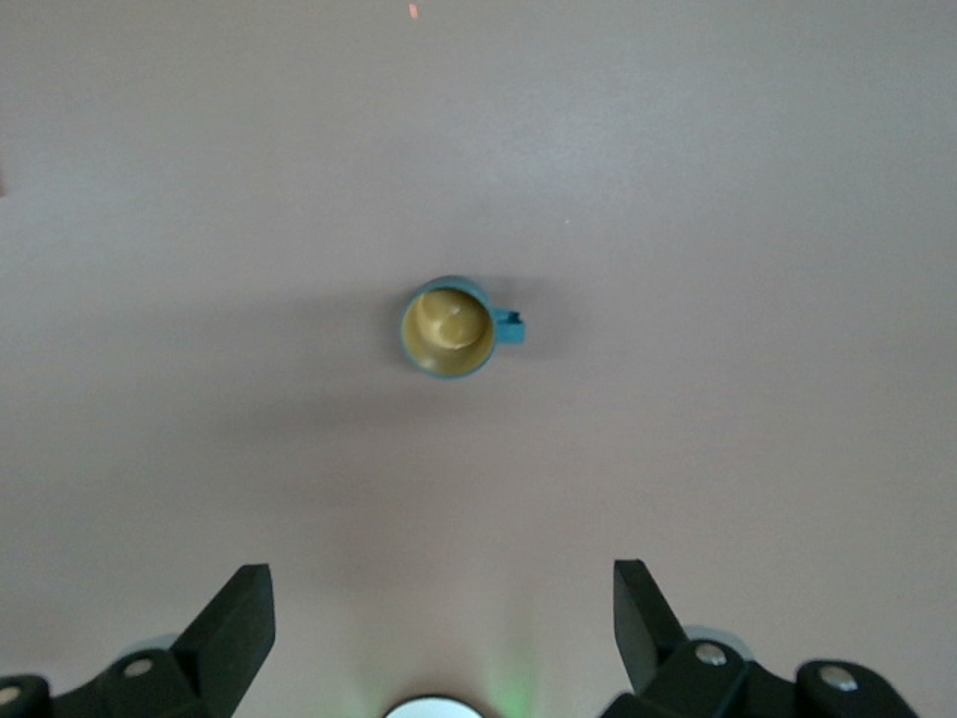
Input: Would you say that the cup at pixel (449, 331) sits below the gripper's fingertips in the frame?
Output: No.
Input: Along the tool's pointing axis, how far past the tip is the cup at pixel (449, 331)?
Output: Roughly 42.2 centimeters.
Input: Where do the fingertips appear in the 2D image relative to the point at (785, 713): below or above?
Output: Above.
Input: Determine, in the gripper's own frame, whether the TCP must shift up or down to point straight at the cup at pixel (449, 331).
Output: Up.
